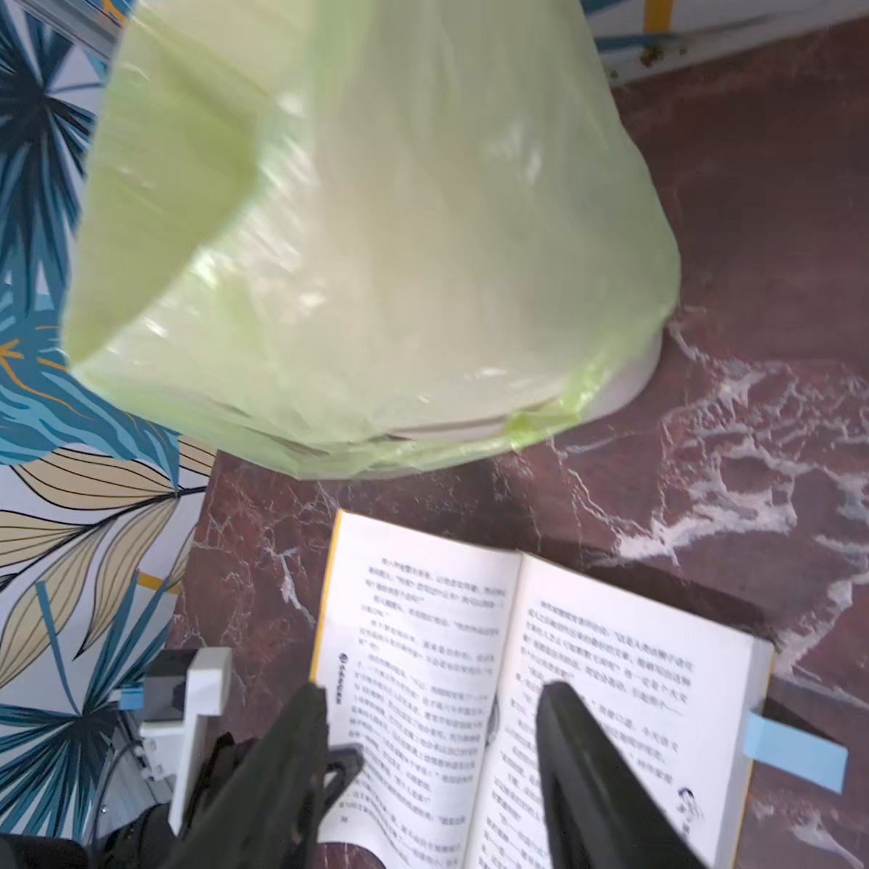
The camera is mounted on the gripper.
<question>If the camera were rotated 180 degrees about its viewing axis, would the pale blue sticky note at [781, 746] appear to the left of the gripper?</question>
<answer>yes</answer>
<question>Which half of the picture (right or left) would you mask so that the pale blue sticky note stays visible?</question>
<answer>left</answer>
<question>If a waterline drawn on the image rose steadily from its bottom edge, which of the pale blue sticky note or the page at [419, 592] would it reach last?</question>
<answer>the page</answer>
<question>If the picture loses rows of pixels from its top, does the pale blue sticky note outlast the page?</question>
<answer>yes</answer>
